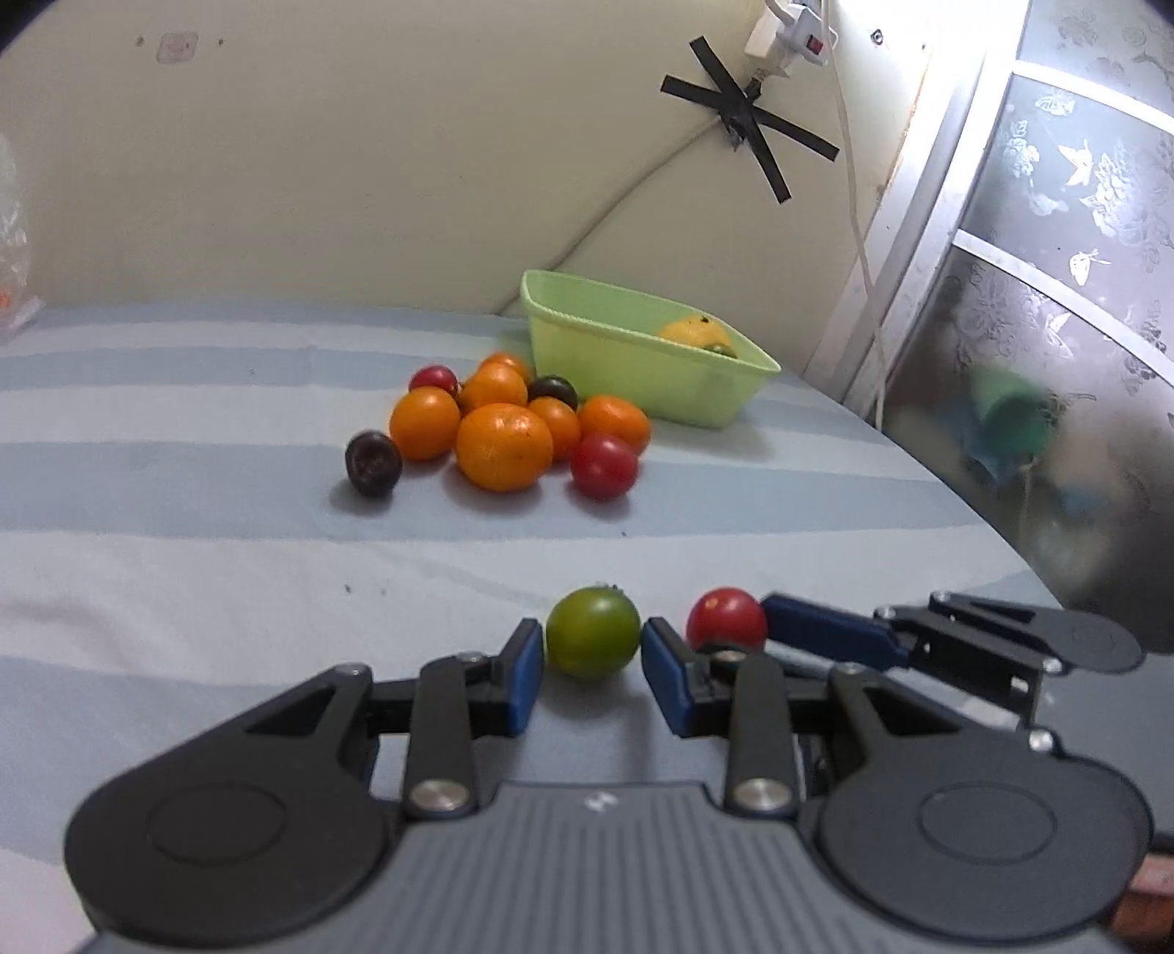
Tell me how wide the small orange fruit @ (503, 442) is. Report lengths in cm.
About 4.0 centimetres across.
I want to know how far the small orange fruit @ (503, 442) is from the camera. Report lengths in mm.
Depth: 212 millimetres.
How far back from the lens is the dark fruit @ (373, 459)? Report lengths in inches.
The camera is 7.5 inches from the dark fruit @ (373, 459).
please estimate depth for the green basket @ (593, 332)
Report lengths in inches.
It's 11.5 inches away.
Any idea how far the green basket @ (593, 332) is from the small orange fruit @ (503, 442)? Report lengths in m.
The distance is about 0.111 metres.
